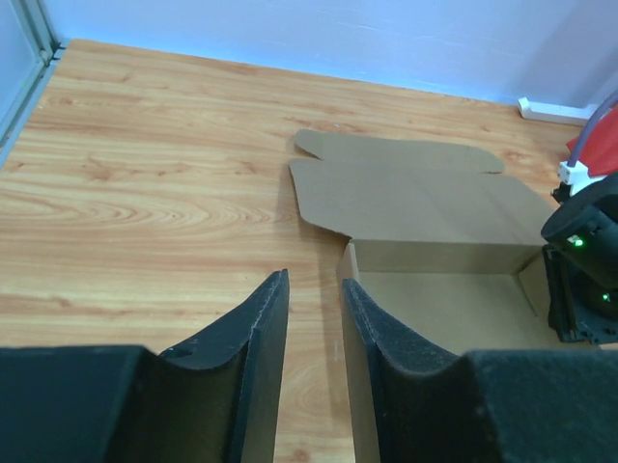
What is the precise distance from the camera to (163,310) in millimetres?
385

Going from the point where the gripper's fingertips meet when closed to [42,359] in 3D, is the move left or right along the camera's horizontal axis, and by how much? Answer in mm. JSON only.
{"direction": "left", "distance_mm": 24}

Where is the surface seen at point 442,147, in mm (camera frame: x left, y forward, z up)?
(-213, 627, 147)

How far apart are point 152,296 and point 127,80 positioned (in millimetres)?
362

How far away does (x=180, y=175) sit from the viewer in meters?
0.48

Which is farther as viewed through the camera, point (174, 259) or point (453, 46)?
point (453, 46)

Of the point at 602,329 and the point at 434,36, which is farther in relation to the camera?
the point at 434,36

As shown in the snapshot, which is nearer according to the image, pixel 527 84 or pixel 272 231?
pixel 272 231

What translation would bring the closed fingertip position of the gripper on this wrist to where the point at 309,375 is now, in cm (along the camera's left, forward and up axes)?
(0.5, 22.9, -12.3)

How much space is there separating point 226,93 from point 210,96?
0.03 metres

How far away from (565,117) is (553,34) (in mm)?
162

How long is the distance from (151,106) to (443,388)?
0.60 m

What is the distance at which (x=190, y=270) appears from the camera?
0.41 meters

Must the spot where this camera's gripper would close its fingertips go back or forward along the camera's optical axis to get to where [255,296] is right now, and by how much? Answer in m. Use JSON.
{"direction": "back", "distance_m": 0.034}

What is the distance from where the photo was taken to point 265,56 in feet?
2.14

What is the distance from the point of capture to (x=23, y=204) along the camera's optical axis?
41.8 centimetres

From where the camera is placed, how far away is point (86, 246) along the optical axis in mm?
406

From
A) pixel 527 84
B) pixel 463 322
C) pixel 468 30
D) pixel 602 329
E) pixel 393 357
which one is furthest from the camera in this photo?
pixel 527 84

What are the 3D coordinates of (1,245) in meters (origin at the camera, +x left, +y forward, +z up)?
(0.327, 0.388, -0.011)

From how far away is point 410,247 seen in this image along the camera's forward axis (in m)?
0.43

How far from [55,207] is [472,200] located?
52.6 centimetres

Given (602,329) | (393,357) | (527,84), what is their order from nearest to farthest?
(393,357) < (602,329) < (527,84)

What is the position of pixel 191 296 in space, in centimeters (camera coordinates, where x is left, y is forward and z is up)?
(13.1, 39.9, -6.5)

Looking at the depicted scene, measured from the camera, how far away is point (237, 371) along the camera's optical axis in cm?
6.0

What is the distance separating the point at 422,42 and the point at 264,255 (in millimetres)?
482

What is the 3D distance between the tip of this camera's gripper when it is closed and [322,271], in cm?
30.0

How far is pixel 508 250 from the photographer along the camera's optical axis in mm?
460
